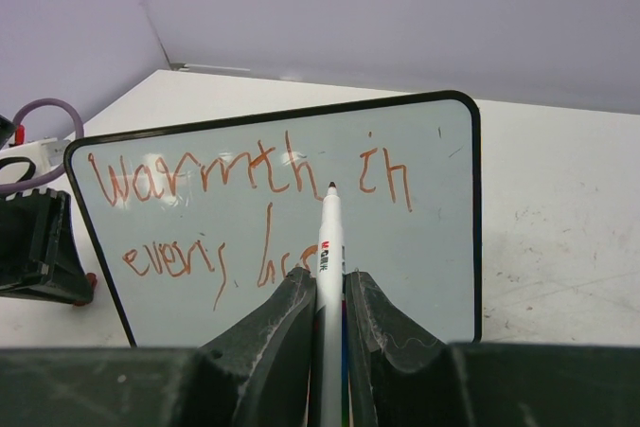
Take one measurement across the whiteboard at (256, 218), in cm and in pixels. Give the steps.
Real size ≈ 29.7 cm
Edge pixels: (85, 222), (480, 215)
Apparent size = √((480 - 85)² + (222 - 215)²) = 395 px
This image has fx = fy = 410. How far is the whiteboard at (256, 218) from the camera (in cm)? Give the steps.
Depth = focal length × real size / apparent size = 410 × 29.7 / 395 = 30.8 cm
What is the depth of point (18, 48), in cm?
65.7
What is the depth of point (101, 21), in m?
0.772
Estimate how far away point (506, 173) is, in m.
0.511
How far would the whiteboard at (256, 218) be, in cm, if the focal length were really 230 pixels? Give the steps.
Depth = focal length × real size / apparent size = 230 × 29.7 / 395 = 17.3 cm
